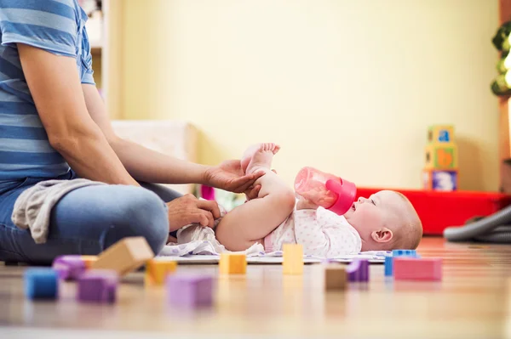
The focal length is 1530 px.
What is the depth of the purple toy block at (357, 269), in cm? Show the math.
Endpoints: (358, 258), (358, 281)
Actual size ≈ 3.0 cm
Size in pixels = 281 − 258 = 23 px
Depth = focal length × actual size ÷ size in pixels = 1530 × 3.0 ÷ 23 = 199.6 cm
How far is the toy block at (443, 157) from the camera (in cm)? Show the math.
Endpoints: (425, 156), (457, 156)
Actual size ≈ 10.6 cm
Size in pixels = 457 − 425 = 32 px
Depth = focal length × actual size ÷ size in pixels = 1530 × 10.6 ÷ 32 = 506.8 cm
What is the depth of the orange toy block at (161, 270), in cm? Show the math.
Endpoints: (145, 267), (176, 267)
Actual size ≈ 3.9 cm
Size in pixels = 176 − 145 = 31 px
Depth = focal length × actual size ÷ size in pixels = 1530 × 3.9 ÷ 31 = 192.5 cm
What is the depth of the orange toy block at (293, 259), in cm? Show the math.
Endpoints: (293, 243), (293, 275)
Actual size ≈ 4.4 cm
Size in pixels = 275 − 243 = 32 px
Depth = focal length × actual size ÷ size in pixels = 1530 × 4.4 ÷ 32 = 210.4 cm
